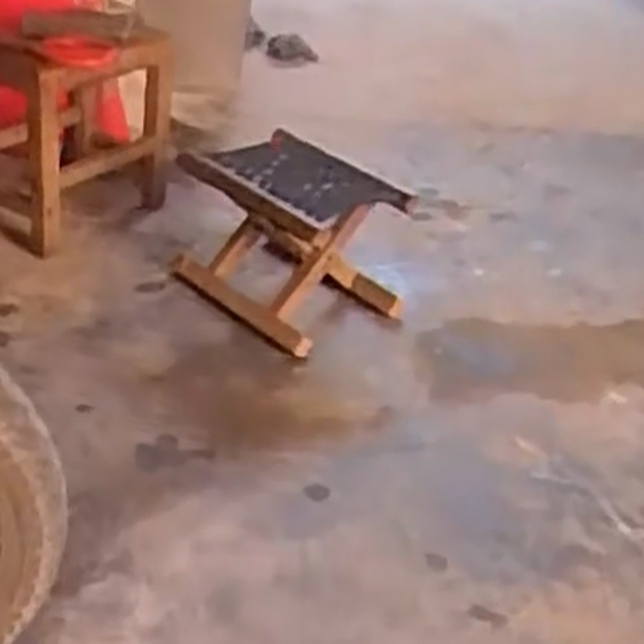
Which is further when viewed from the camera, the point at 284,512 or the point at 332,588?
the point at 284,512

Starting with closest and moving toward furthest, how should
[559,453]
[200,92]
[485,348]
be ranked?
[559,453], [485,348], [200,92]

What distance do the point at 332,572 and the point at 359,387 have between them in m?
0.342

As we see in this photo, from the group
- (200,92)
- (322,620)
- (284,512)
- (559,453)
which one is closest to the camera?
(322,620)

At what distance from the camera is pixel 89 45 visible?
1.548 meters

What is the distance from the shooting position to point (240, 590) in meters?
1.059

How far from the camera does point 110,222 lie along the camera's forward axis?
170.6 cm

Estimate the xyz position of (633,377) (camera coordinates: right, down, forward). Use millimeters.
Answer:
(413, 73, 1431)

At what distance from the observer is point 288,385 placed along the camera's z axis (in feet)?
4.523

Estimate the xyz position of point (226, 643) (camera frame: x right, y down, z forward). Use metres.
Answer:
(-0.088, 0.291, 0.990)

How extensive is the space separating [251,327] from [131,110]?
2.346 feet

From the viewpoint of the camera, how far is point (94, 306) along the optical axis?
4.815 feet

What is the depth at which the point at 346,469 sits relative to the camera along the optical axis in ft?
4.082

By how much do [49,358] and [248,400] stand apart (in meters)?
0.268

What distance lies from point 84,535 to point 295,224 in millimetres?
479

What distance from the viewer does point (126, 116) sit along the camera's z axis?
77.00 inches

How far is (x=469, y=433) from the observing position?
1314mm

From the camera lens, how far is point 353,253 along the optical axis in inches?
68.94

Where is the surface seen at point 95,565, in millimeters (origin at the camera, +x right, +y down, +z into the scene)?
(-225, 241, 1069)

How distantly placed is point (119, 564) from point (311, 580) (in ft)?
0.629

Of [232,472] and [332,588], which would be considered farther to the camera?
[232,472]

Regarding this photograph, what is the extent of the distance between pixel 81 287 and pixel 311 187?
359 mm

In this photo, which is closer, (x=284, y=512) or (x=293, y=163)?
(x=284, y=512)
